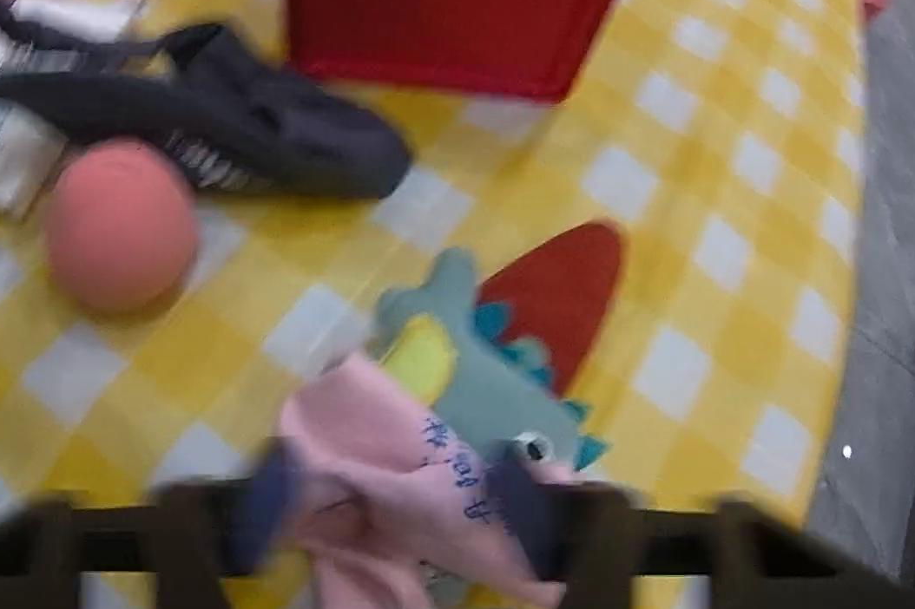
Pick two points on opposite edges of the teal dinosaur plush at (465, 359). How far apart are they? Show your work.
Actual size ≈ 6.1 cm
Edge pixels: (407, 288), (545, 459)
Size in pixels = √((545 − 407)² + (459 − 288)²) = 220 px
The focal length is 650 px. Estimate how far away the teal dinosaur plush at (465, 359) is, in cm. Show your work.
Depth = focal length × actual size / size in pixels = 650 × 6.1 / 220 = 18.0 cm
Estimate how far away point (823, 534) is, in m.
0.590
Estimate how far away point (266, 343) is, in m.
0.203
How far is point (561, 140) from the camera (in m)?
0.247
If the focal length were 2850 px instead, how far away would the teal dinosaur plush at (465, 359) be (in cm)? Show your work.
Depth = focal length × actual size / size in pixels = 2850 × 6.1 / 220 = 79.0 cm
